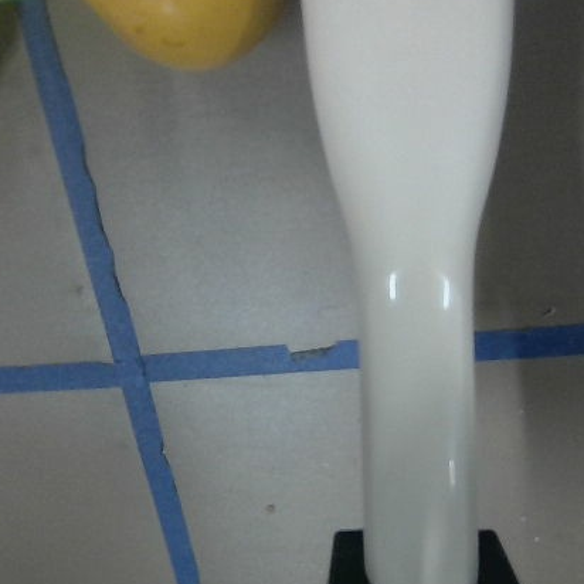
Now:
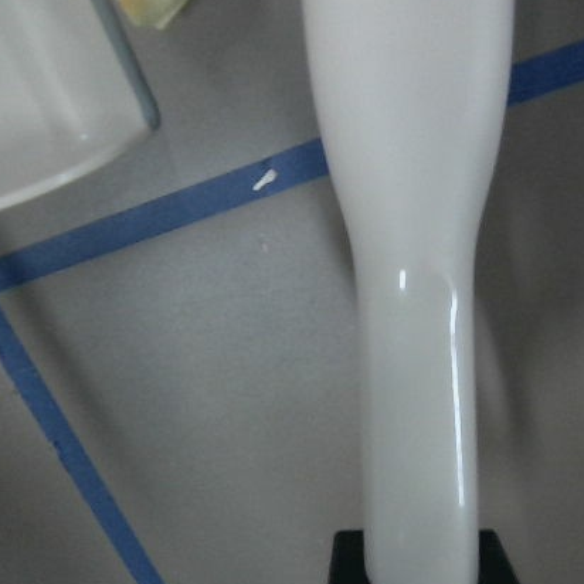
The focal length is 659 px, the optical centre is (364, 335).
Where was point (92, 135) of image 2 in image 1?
out of view
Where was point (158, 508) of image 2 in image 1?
out of view
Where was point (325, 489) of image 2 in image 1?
out of view
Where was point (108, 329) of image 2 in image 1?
out of view
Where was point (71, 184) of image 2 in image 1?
out of view
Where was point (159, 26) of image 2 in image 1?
out of view
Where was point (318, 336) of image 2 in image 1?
out of view
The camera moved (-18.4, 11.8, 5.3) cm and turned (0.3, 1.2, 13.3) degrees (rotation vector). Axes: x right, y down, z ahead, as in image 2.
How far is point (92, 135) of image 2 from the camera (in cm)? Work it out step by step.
Match in image 1: out of view, so can't triangulate
Depth: about 17.7 cm
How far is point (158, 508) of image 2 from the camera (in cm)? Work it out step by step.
Match in image 1: out of view, so can't triangulate
Depth: about 22.9 cm
